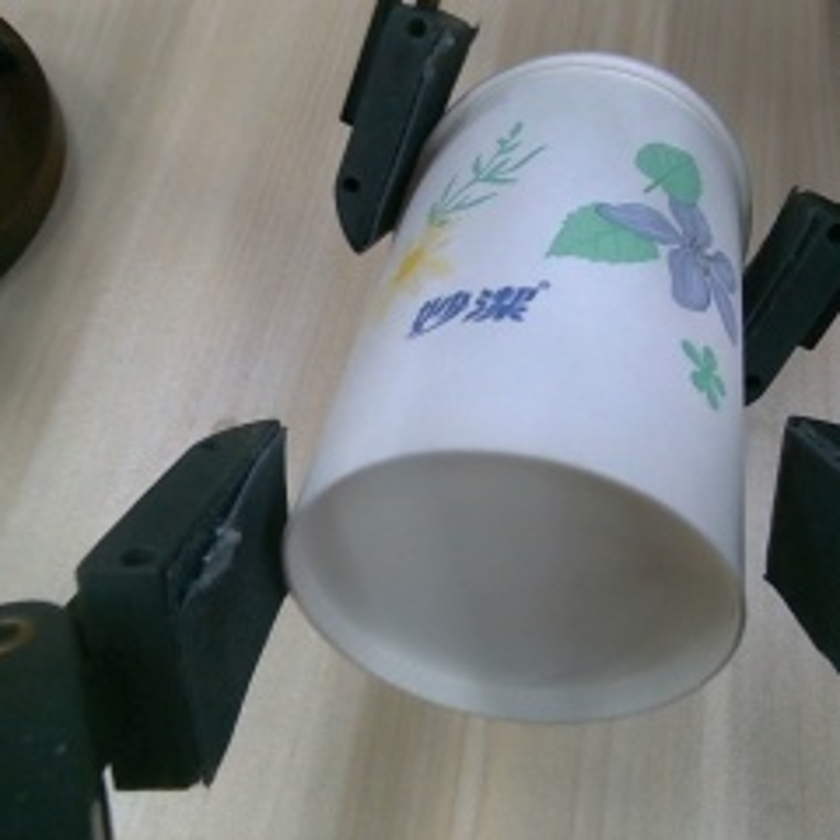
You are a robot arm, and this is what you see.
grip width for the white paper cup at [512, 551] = 4.8cm
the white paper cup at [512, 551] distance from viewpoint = 8.6cm
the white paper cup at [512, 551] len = 10.0cm
